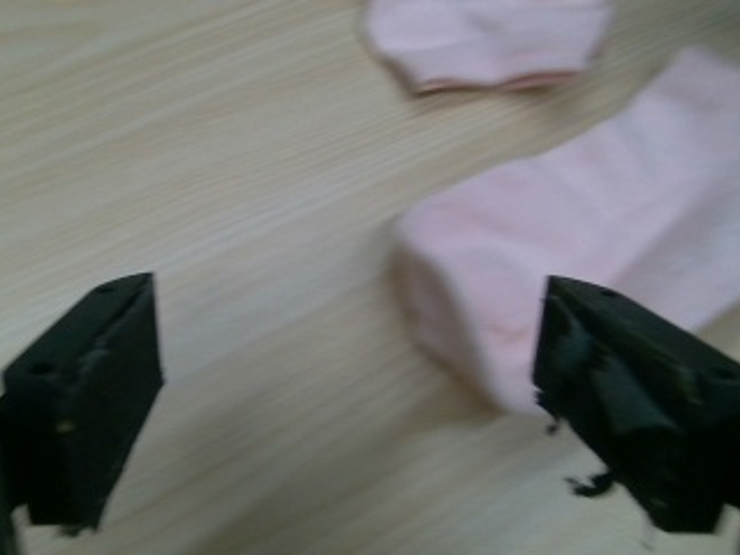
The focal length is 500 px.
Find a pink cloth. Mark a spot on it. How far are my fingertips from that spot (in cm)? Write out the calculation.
Where the fingertips would meet: at (345, 311), depth ≈ 11.4 cm
Pink cloth: at (456, 42), depth ≈ 18.9 cm
Ahead = object depth - fingertip depth = 18.9 - 11.4 = 7.5 cm
Right of the fingertips ≈ 4.8 cm
Down from the fingertips ≈ -9.6 cm
Total distance = √(ahead² + right² + down²) = √(7.5² + 4.8² + (-9.6)²) = 13.1 cm
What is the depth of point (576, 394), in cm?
8.2
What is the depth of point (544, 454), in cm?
12.6
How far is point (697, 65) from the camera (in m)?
0.198
